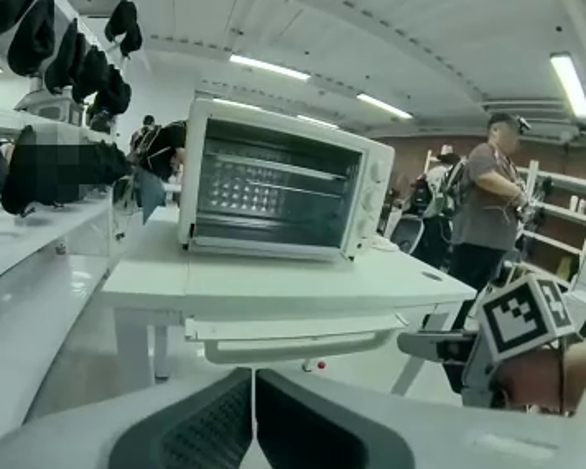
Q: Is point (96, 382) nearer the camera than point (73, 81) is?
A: no
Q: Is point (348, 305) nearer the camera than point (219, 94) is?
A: yes
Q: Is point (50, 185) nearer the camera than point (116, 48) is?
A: yes
